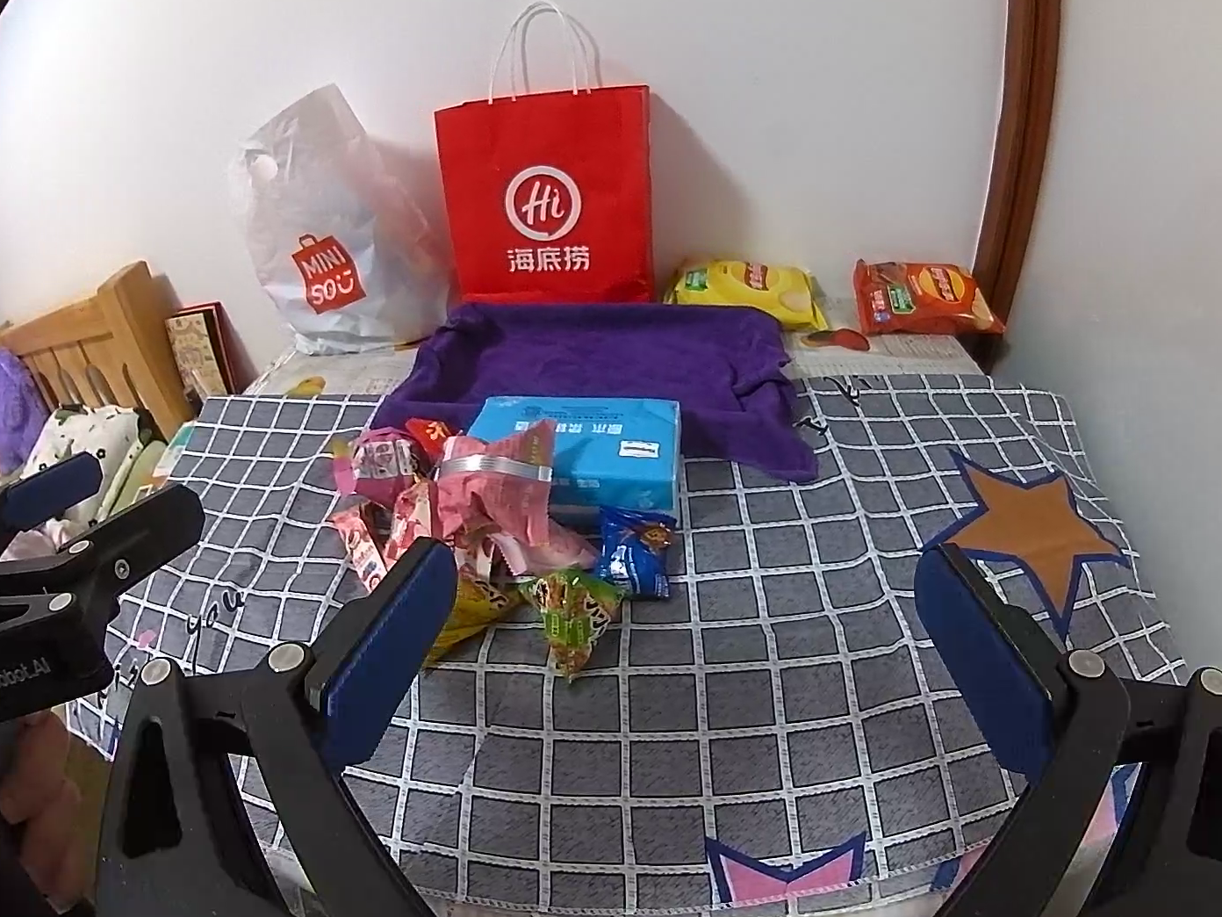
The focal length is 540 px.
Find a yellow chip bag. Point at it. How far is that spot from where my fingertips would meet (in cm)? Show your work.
Where the fingertips would meet: pixel (690, 538), depth ≈ 12.9 cm
Yellow chip bag: pixel (779, 292), depth ≈ 63.0 cm
Forward = object depth - fingertip depth = 63.0 - 12.9 = 50.1 cm
Right of the fingertips ≈ 11.0 cm
Down from the fingertips ≈ -15.0 cm
Straight-line distance = √(forward² + right² + down²) = √(50.1² + 11.0² + (-15.0)²) = 53.4 cm
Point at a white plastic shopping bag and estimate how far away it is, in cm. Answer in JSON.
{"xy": [355, 276], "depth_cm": 53.0}
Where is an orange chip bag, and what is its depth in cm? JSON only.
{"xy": [896, 296], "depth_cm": 63.1}
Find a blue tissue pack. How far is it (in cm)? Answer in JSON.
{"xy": [614, 447], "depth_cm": 36.3}
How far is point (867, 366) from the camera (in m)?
0.56
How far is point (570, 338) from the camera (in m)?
0.59
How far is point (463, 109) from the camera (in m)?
0.48
